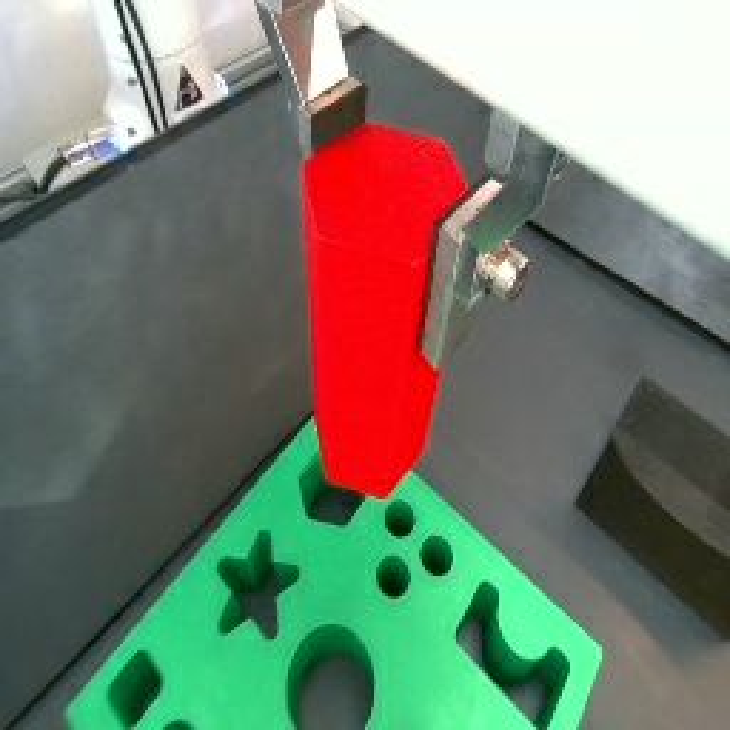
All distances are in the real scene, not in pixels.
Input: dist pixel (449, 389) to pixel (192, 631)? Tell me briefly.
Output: 10.6 inches
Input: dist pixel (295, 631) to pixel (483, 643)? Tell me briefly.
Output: 5.3 inches
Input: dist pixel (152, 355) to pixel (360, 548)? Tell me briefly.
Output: 7.6 inches
